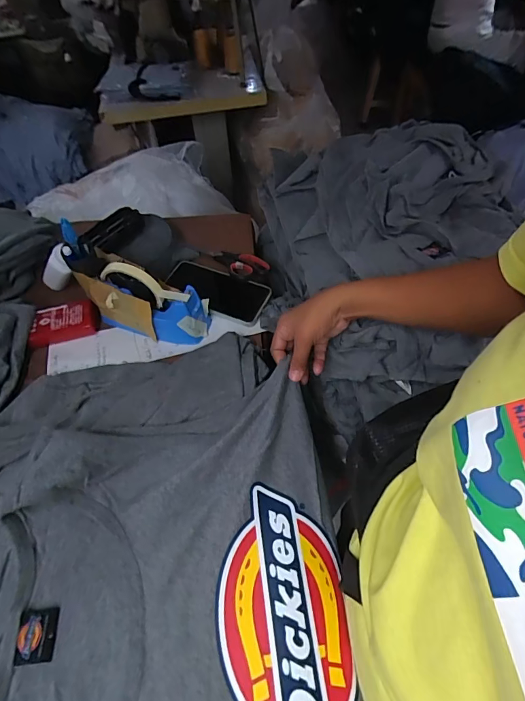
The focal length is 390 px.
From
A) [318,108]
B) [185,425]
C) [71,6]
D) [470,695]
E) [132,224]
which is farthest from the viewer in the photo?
[71,6]

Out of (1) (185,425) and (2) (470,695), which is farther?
(1) (185,425)

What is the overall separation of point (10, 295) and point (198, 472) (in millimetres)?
434

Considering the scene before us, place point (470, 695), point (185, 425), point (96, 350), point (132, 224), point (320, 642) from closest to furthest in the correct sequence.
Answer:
point (470, 695)
point (320, 642)
point (185, 425)
point (96, 350)
point (132, 224)

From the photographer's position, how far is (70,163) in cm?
161.8

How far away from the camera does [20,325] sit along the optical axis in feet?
1.81

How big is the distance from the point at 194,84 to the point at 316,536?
4.466 feet

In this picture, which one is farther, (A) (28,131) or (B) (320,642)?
(A) (28,131)

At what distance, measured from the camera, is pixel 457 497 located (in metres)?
0.19

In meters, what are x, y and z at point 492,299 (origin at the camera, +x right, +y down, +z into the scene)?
(0.229, -0.050, 0.391)

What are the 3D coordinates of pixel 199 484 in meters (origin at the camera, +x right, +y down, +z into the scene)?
(-0.070, 0.148, 0.436)

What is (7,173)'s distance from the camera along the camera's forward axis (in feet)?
5.17

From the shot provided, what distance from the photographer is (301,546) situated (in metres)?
0.40

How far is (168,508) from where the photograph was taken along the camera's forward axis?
41.6 centimetres

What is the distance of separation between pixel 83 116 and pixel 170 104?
78.2 centimetres

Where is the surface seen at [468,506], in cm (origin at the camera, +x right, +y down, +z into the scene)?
(9.5, 7.2, 18.1)

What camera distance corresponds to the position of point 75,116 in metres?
1.69

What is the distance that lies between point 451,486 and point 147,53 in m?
1.60

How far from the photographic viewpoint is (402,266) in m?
0.53

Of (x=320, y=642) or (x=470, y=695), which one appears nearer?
(x=470, y=695)

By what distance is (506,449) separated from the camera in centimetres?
17.8

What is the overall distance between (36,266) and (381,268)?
0.56 metres

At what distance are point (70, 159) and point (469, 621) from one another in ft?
6.27
